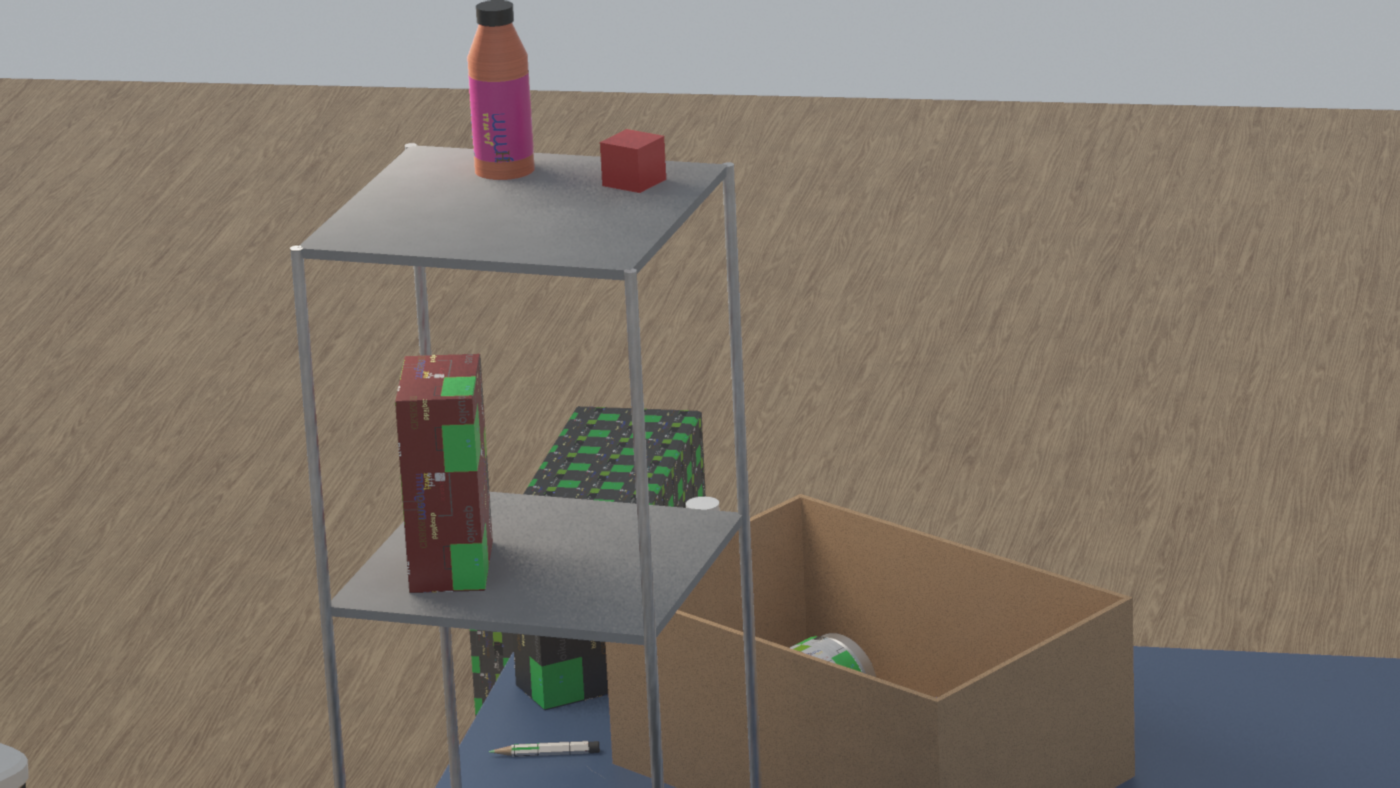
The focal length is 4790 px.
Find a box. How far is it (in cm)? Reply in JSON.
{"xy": [444, 473], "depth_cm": 378.8}
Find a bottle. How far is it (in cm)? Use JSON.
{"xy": [500, 95], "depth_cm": 380.0}
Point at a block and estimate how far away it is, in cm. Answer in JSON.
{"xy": [633, 160], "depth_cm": 377.5}
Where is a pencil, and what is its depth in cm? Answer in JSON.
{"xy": [549, 749], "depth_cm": 424.9}
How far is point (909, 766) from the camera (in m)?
3.972
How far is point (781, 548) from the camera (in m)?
4.333
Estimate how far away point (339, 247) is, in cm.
369.6
